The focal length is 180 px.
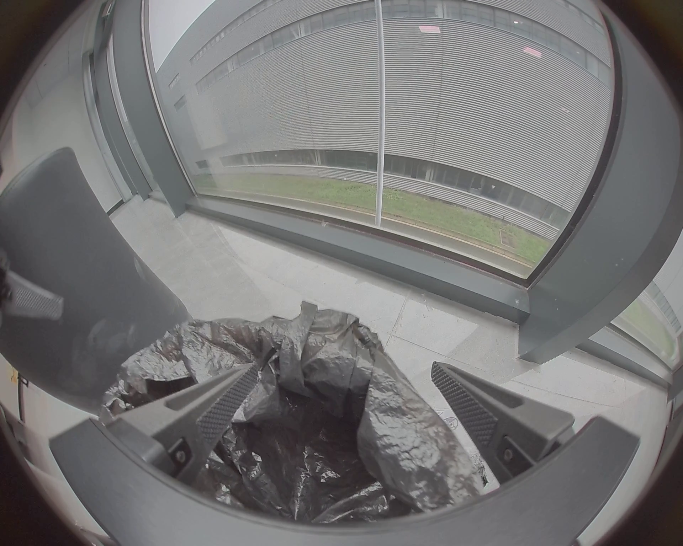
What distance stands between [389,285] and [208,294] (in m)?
0.440

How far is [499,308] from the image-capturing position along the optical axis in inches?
11.68

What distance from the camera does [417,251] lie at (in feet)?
1.263

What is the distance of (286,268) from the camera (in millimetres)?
441

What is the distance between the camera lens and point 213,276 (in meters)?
0.446

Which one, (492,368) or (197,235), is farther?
(197,235)

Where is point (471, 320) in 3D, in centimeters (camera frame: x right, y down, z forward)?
(26.3, 9.3, 31.9)

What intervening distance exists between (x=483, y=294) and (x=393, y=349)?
0.206 m

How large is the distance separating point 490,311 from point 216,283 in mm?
646

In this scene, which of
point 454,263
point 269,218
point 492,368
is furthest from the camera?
point 269,218

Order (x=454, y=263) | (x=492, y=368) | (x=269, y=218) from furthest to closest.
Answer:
(x=269, y=218), (x=454, y=263), (x=492, y=368)

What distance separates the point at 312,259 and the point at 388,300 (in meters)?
0.205

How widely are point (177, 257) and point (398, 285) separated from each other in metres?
0.727

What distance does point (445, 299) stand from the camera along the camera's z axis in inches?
13.97

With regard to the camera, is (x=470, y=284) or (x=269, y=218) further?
(x=269, y=218)

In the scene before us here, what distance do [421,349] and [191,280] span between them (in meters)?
0.607

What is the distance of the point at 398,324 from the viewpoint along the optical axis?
333 mm

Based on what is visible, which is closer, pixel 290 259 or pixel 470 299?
pixel 470 299

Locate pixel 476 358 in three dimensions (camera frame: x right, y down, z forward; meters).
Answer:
(0.247, 0.155, 0.271)

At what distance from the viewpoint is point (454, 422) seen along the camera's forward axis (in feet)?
0.560

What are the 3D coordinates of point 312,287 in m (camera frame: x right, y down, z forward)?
(-0.062, 0.029, 0.399)

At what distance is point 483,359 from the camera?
0.268 metres

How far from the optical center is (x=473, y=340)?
0.963 feet
